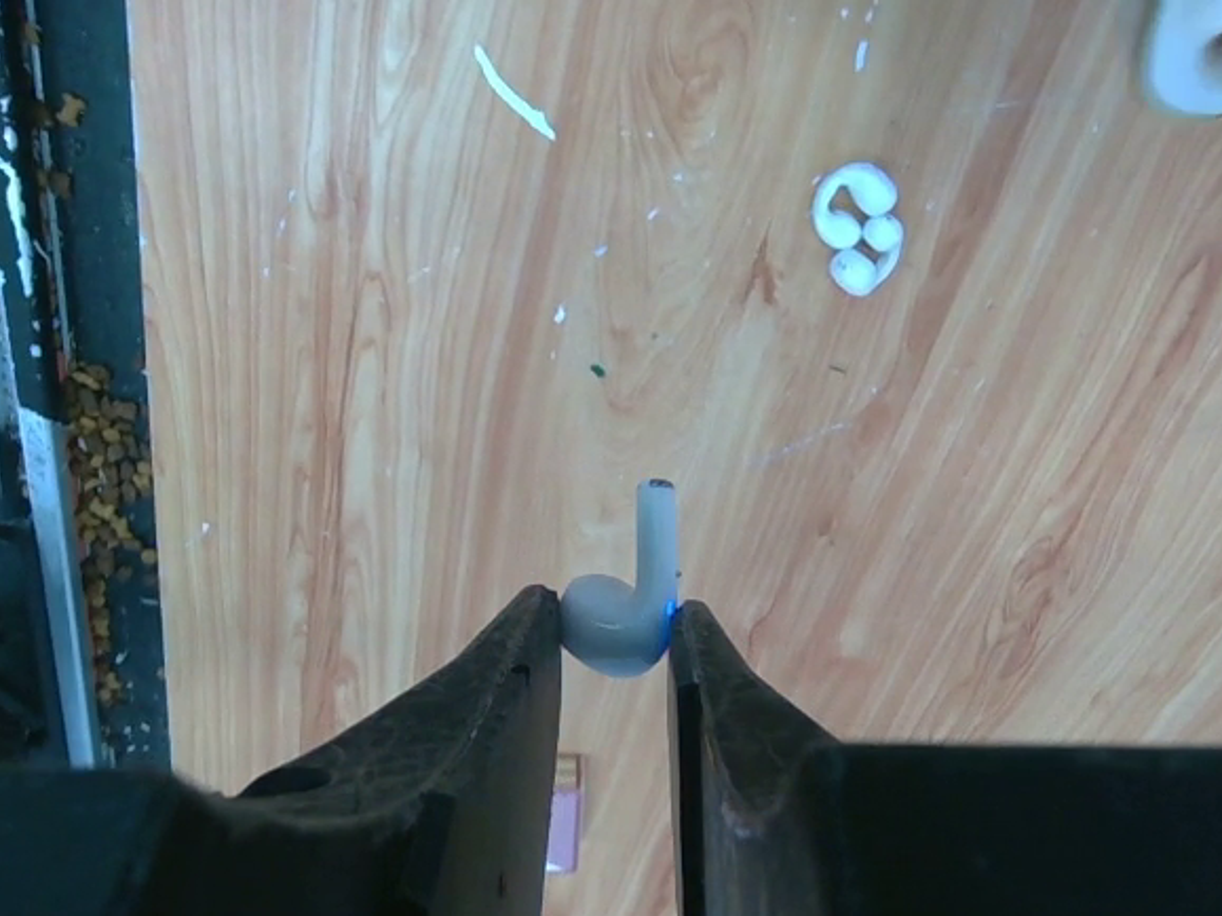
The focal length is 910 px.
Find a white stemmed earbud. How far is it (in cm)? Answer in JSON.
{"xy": [611, 613], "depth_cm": 14.1}
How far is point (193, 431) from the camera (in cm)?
33.0
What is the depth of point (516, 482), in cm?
35.3
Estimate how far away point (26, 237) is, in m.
0.289
